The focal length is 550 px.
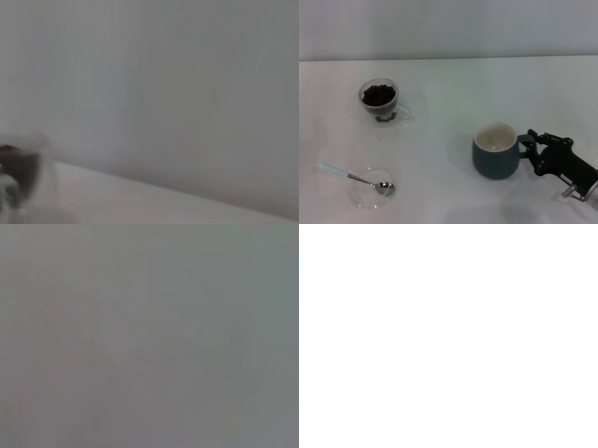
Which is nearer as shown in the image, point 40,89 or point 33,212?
point 33,212

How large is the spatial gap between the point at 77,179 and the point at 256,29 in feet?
0.792

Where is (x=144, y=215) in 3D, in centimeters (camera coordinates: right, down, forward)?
(-0.4, 8.9, 48.5)

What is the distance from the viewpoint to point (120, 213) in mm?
489

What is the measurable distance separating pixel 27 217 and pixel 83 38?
9.73 inches

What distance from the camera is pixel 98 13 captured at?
1.936 feet

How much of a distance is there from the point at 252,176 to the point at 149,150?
0.116 meters

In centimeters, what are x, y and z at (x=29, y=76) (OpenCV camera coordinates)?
(-14.2, -4.2, 66.5)

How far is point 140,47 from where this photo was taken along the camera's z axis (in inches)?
22.30

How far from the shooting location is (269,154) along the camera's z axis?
0.505 metres

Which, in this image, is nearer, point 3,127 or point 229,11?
point 229,11

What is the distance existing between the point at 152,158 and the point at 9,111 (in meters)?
0.216

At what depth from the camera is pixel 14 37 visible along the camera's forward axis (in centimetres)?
66.8

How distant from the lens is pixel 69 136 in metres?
0.644

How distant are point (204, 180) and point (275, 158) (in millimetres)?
79

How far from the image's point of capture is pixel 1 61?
68.8cm

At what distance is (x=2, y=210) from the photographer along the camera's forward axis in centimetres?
39.5

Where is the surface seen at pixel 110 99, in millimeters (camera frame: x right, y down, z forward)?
(-42, -13, 601)

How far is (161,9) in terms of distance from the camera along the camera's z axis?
54.4cm

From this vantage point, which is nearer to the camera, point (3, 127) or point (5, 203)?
point (5, 203)

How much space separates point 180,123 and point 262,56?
0.364 ft
